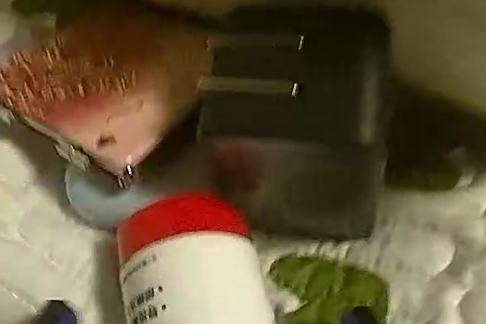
If a robot mixed up left and right and fetched what it thought was the right one of the black power adapter and the red cap at column 184, row 218 in this image, which would it bring, the red cap at column 184, row 218 or the black power adapter? the red cap
If the screen darkens row by row starting at the bottom, which of the black power adapter or the red cap at column 184, row 218 goes dark first? the red cap
A card covers exactly one half of the image, right or left. Which half must it be if the part of the pink embossed case at column 98, row 88 is showing? right
